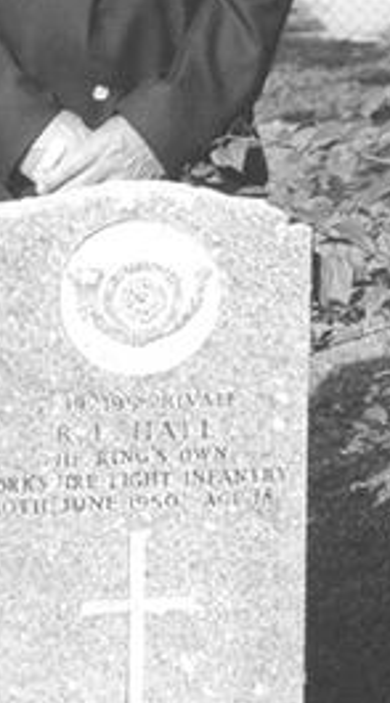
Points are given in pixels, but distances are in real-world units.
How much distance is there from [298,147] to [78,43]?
0.66 metres

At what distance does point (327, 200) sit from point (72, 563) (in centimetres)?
103

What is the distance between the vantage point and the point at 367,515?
225 inches

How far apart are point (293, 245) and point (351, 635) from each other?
195 centimetres

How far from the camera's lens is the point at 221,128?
3293 millimetres

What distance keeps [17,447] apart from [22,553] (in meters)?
0.18

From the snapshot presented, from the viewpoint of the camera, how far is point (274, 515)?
3.18 metres

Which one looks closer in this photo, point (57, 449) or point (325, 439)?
point (57, 449)

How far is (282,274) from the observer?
308cm

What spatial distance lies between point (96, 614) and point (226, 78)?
0.93 meters

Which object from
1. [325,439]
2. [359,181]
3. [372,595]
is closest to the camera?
[359,181]

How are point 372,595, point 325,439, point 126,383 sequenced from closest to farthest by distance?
point 126,383 → point 372,595 → point 325,439

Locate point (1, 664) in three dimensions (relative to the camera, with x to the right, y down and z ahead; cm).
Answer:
(-32, 51, 315)

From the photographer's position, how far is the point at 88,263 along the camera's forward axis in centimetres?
300

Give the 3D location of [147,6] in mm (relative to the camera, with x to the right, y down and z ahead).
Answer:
(-85, -615, 3378)

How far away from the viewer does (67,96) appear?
3406mm

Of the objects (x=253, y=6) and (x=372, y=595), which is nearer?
(x=253, y=6)

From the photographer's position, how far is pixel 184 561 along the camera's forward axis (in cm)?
317

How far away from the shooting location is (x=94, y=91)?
340 cm

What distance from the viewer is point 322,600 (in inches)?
199

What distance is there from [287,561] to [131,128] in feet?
2.51

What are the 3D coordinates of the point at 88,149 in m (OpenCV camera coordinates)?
(-0.17, -0.33, 3.14)

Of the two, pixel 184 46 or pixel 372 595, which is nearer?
pixel 184 46
